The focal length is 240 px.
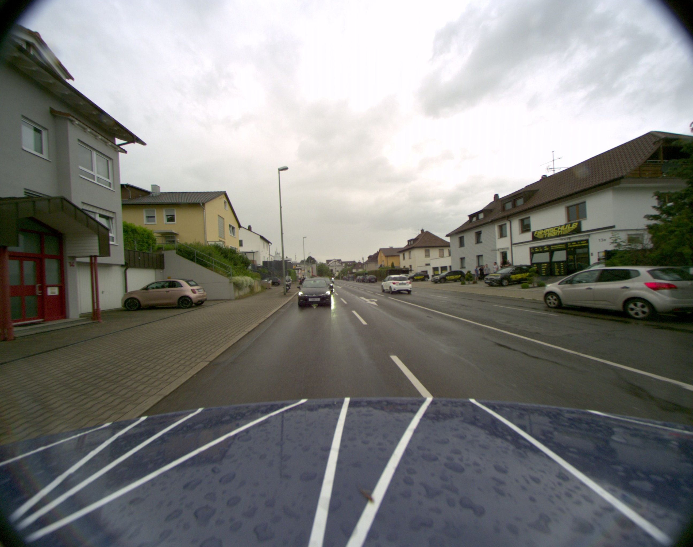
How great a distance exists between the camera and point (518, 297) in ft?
45.8

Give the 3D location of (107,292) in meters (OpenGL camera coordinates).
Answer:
(-12.37, -0.83, -12.54)

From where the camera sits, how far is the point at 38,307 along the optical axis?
24.7ft

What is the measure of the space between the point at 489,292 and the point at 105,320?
2106 centimetres

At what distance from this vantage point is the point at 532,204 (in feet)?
70.6

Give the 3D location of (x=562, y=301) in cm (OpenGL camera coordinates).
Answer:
(820, -96, -931)

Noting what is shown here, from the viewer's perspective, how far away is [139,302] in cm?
1174

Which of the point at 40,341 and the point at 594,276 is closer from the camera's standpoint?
the point at 40,341

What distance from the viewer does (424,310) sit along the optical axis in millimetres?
10477

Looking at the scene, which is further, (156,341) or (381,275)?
(381,275)

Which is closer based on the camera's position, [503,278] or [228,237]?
[503,278]

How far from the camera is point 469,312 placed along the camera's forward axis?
9937 mm

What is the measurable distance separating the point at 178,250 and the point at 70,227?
31.4ft

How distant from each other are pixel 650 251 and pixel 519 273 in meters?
9.74

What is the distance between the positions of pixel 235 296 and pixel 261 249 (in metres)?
31.3

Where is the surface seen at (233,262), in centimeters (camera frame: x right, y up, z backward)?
(-936, 108, -1985)

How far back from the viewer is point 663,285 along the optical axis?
6.71m

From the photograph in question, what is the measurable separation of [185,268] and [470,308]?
17832 mm

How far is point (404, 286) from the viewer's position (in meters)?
18.3

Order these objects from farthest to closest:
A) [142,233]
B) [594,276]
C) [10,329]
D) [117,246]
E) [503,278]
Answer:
[503,278] → [142,233] → [117,246] → [594,276] → [10,329]

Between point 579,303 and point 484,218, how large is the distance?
76.6 feet

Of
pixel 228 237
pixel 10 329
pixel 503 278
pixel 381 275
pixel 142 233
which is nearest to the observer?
pixel 10 329

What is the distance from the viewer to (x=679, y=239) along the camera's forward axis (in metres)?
8.76
